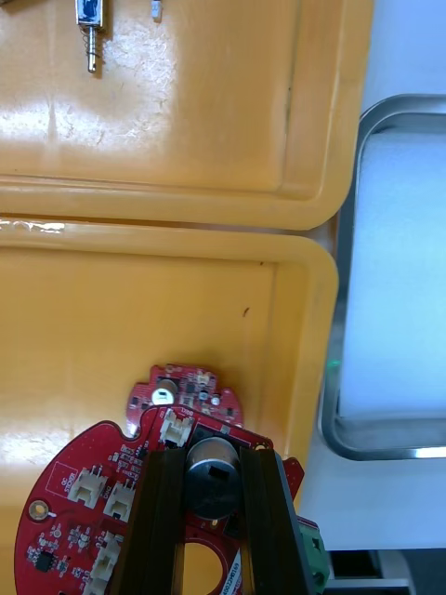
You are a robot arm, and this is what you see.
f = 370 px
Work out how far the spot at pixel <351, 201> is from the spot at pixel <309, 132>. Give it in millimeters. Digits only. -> 56
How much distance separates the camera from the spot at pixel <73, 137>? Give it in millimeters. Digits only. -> 237
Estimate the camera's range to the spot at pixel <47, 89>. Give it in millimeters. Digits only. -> 229
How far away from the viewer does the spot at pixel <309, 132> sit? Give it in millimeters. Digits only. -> 206
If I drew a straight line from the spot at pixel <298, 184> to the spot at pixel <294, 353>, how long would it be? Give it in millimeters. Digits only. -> 103
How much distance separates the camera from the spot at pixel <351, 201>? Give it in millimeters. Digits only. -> 236
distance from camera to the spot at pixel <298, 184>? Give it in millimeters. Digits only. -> 221
